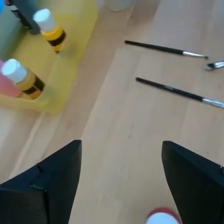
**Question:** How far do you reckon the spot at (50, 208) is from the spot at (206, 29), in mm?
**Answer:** The distance is about 359 mm.

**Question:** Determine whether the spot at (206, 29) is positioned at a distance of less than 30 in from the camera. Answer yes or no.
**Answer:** yes

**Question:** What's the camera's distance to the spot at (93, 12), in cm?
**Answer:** 39.3 cm, roughly.

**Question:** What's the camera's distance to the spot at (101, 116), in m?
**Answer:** 0.319 m, roughly.

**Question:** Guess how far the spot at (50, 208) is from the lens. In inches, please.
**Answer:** Depth: 2.4 in.

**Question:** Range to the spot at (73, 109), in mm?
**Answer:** About 337 mm from the camera.

